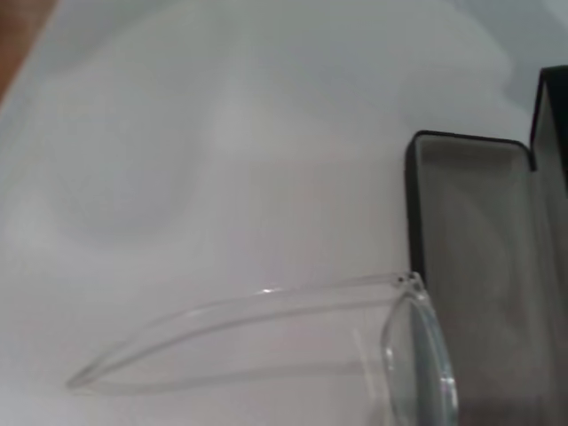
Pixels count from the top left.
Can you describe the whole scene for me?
A pair of see-through glasses lies on a whitish surface, with one arm stretching out to the left. Beside it on the right is an open black case with a grey interior, only partly in view. The picture is a little blurry, and there is a patch of brown in the top left corner.
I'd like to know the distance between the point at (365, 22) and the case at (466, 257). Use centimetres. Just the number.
16
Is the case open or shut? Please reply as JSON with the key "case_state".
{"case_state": "open"}
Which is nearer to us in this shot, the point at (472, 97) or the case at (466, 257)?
case at (466, 257)
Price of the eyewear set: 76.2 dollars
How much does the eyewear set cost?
The eyewear set costs 76.2 dollars.
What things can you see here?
A pair of clear glasses and a black case with a grey lining are on a pale surface.
